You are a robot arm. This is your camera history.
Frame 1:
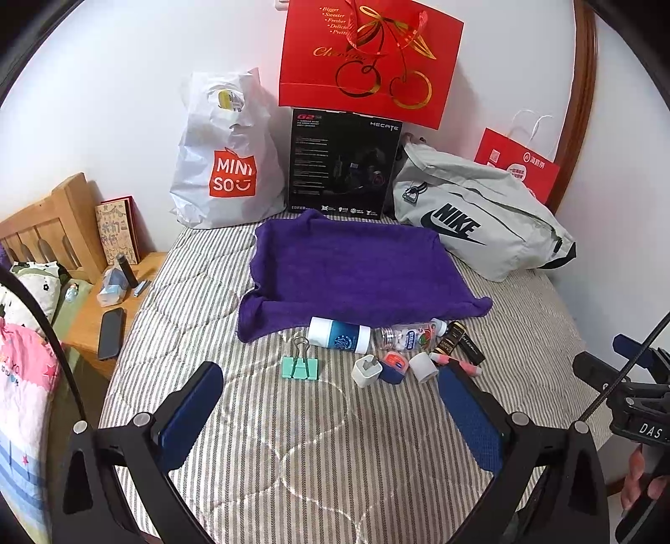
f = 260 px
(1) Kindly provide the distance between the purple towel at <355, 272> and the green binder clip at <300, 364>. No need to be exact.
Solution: approx. 19 centimeters
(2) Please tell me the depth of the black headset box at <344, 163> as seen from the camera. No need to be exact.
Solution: approx. 47 centimeters
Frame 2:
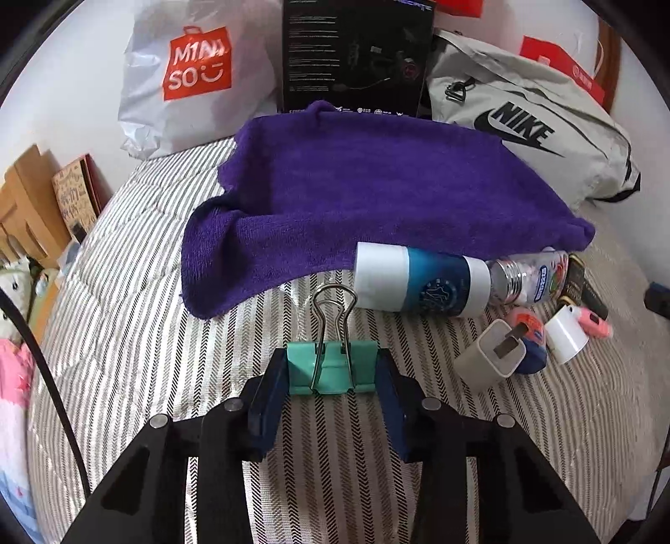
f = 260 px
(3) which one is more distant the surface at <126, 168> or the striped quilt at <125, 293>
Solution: the surface at <126, 168>
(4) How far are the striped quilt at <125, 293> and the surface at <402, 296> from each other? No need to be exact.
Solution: approx. 19 centimeters
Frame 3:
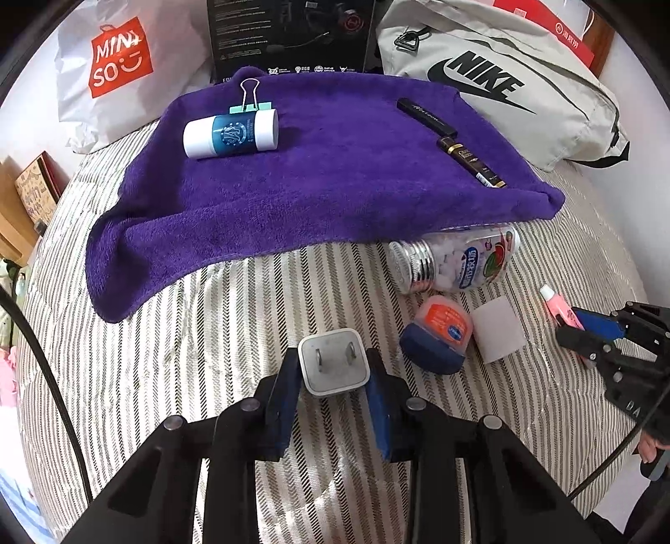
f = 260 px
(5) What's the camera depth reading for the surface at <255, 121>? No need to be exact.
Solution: approx. 16 centimeters
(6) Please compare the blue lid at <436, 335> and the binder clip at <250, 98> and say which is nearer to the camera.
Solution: the blue lid
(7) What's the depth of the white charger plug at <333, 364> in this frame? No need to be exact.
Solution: approx. 10 centimeters
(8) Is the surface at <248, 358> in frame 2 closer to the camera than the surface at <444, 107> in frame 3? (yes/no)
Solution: yes
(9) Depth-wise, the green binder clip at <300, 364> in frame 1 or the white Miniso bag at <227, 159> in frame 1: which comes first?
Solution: the green binder clip
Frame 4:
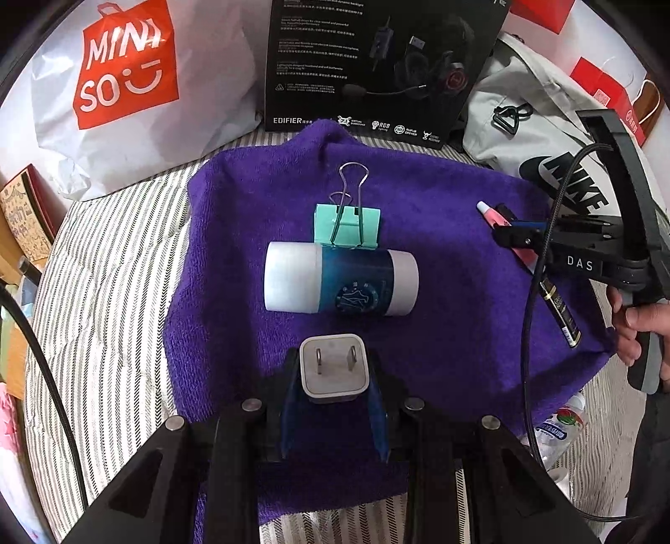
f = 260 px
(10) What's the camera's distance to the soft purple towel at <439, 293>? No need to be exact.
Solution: approx. 16 centimeters
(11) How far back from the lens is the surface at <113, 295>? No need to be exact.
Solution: approx. 13 centimeters
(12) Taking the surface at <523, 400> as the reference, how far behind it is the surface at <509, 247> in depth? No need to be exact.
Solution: approx. 6 centimeters
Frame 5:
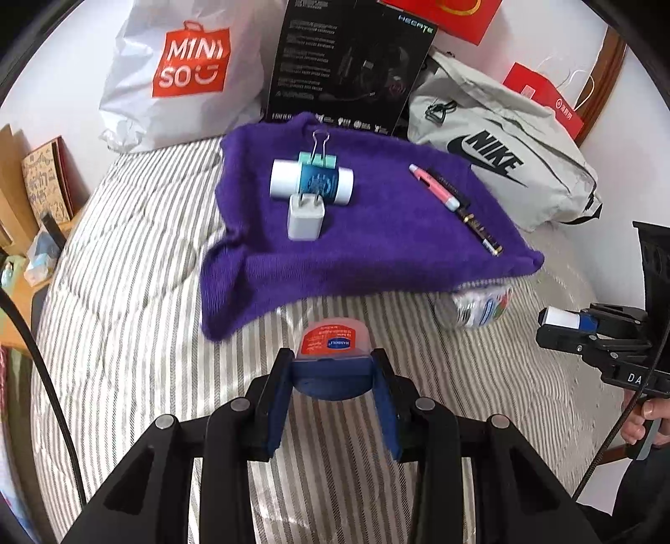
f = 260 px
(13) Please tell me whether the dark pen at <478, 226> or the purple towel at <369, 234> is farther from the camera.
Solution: the dark pen
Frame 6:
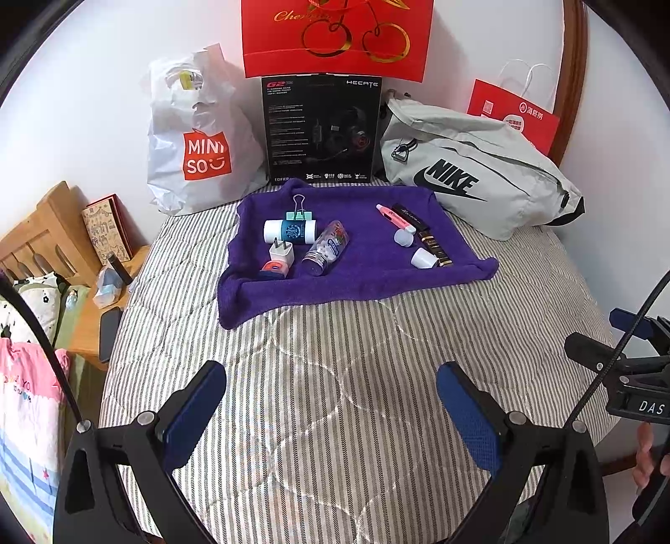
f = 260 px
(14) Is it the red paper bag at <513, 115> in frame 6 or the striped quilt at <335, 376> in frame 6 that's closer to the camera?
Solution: the striped quilt
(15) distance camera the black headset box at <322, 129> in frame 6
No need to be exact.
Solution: approx. 41 centimeters
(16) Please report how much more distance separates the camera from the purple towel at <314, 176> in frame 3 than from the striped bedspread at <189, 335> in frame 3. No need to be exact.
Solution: approx. 5 centimeters
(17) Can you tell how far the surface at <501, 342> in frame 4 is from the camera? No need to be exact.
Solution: approx. 15 centimeters
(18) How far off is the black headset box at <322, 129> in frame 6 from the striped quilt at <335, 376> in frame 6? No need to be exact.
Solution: approx. 41 centimeters
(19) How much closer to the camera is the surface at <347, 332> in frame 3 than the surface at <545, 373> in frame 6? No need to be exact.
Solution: 14 centimeters
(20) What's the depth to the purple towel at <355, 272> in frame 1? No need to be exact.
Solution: approx. 43 centimeters
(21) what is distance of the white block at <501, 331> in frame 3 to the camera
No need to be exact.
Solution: approx. 11 centimeters
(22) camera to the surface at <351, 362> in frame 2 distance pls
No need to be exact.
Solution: approx. 11 centimeters
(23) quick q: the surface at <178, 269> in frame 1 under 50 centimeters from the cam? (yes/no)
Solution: yes
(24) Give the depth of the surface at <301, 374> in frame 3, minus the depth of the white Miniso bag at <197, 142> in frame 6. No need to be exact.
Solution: -22 centimeters
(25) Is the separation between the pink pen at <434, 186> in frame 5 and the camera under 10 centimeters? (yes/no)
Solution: no
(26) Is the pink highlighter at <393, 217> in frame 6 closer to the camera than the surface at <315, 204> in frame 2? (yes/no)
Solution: no
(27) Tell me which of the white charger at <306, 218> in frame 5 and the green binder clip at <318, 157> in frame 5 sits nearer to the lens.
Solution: the white charger
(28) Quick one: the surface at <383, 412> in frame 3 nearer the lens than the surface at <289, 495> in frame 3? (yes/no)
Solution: yes
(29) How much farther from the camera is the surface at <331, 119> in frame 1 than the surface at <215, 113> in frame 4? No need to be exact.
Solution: 24 centimeters
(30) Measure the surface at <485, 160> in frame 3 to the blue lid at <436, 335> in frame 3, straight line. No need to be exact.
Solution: approx. 21 centimeters
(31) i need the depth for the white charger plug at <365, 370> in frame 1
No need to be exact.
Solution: approx. 28 centimeters
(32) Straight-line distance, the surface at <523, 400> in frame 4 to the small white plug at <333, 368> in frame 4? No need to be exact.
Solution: approx. 15 centimeters
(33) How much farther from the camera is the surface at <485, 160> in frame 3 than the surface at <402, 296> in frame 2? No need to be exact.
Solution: 8 centimeters
